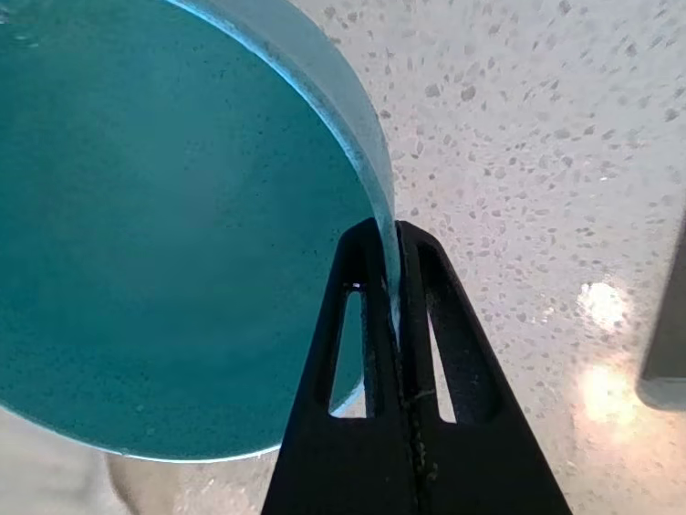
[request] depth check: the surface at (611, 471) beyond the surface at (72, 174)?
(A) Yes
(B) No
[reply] (A)
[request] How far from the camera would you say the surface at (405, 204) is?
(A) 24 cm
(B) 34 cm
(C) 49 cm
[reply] (A)
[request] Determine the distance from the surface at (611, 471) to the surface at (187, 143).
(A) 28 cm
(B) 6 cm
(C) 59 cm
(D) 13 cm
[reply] (A)
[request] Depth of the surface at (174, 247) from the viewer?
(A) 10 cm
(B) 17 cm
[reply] (B)
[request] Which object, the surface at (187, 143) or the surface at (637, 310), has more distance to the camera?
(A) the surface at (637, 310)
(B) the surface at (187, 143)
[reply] (A)
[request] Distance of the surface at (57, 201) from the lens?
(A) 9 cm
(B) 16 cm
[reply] (B)
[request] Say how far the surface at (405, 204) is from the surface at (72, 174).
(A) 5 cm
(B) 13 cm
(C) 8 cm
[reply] (B)
